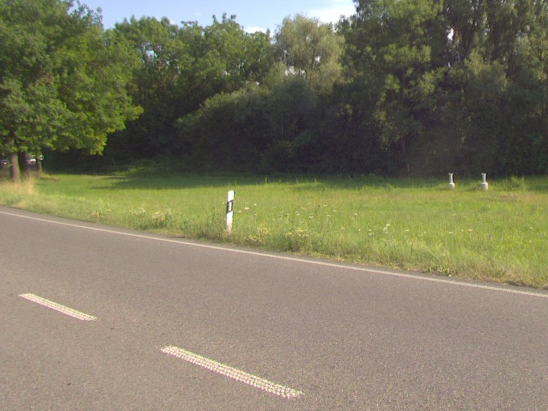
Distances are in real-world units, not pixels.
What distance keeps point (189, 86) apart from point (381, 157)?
3283 centimetres

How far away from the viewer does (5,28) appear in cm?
3393

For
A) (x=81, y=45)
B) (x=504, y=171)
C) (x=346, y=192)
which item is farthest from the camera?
(x=81, y=45)

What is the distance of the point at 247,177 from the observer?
50073mm

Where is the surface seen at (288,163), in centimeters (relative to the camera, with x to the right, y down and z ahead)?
(135, -359, 4874)

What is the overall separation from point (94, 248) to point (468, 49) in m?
41.1

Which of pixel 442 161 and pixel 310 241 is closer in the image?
pixel 310 241

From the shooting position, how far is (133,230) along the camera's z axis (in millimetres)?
14489

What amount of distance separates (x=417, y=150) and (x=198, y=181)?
19601 mm

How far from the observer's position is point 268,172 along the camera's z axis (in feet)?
163

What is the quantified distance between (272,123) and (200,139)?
9428mm

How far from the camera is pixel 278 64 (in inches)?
2564

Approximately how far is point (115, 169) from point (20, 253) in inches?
2432

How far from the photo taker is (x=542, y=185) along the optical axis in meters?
29.8

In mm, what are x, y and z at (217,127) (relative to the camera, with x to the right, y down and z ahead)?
(-5342, -7475, 55023)

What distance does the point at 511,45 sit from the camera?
4473 cm

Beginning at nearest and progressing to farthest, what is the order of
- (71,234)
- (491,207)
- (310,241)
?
(310,241) < (71,234) < (491,207)

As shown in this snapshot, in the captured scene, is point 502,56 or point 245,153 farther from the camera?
point 245,153

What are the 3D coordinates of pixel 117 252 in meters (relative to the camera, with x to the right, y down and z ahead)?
(-2.77, 0.79, 10.65)

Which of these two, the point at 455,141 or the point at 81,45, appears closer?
the point at 455,141

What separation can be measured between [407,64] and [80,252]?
3172cm

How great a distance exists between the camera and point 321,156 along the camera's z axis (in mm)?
46916

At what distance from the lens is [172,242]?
474 inches
